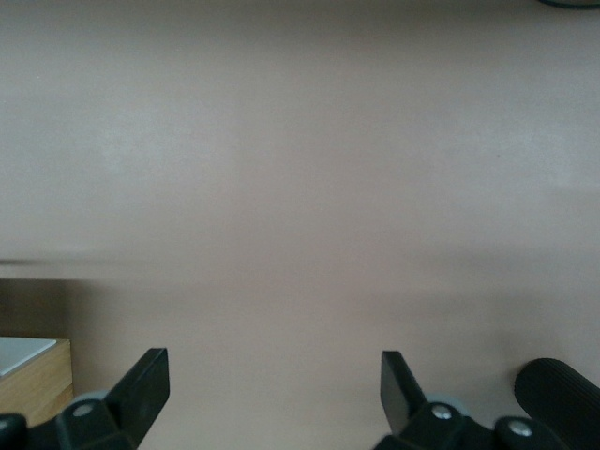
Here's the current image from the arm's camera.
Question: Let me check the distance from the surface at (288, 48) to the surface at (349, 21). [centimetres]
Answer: 9 centimeters

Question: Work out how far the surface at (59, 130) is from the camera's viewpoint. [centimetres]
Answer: 53 centimeters

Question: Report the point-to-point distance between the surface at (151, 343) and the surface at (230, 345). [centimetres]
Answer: 12 centimeters

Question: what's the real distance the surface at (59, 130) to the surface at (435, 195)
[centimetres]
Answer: 56 centimeters

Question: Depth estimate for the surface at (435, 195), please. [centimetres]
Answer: 52 centimeters

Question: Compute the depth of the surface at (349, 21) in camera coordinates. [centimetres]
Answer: 50 centimeters

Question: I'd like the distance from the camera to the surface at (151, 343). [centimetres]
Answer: 57 centimeters

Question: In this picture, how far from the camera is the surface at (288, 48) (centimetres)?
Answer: 51 centimeters

